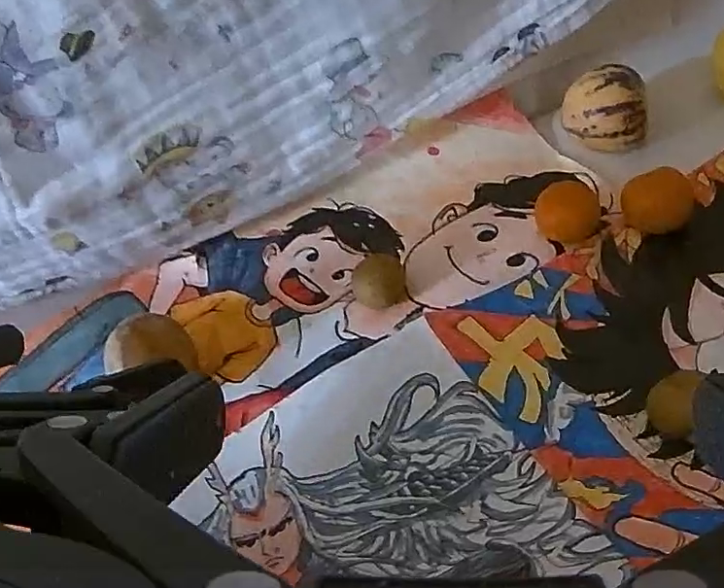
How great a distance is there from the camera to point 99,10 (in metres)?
0.313

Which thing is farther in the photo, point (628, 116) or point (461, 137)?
point (461, 137)

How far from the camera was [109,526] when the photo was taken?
2.75 inches

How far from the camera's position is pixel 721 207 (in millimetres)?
348

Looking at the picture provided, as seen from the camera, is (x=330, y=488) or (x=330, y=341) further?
(x=330, y=341)

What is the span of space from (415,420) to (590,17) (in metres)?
0.285

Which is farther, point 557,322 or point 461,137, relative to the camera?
point 461,137

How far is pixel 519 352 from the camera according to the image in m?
0.321

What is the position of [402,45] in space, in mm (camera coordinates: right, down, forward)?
(20, -132, 371)

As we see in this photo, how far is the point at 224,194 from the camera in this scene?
397 millimetres

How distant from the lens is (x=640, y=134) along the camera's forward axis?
0.387m

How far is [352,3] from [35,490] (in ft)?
1.040

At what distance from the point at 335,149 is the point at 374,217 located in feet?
0.157

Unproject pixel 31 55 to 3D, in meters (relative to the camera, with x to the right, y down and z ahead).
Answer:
(-0.166, -0.110, 0.317)

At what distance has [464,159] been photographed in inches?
17.09

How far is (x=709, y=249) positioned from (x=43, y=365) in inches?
14.92

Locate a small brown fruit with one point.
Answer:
[674,401]

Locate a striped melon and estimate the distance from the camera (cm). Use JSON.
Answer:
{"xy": [603, 110], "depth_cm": 38.1}

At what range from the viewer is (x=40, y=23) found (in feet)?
1.013
